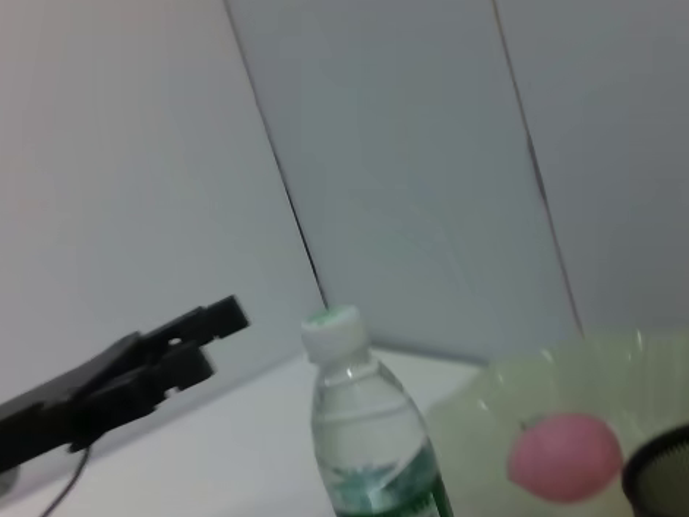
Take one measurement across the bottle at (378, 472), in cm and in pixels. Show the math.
True size ≈ 5.8 cm
Edges: (327, 491), (434, 453)
Size in pixels = √((434 − 327)² + (491 − 453)²) = 114 px
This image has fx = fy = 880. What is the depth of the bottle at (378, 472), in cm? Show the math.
Distance from the camera = focal length × true size ÷ size in pixels = 880 × 5.8 ÷ 114 = 44.8 cm
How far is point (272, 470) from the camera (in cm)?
73.0
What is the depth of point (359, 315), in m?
0.44
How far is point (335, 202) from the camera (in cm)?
89.5
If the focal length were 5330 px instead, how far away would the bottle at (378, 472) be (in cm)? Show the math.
Distance from the camera = focal length × true size ÷ size in pixels = 5330 × 5.8 ÷ 114 = 271.2 cm
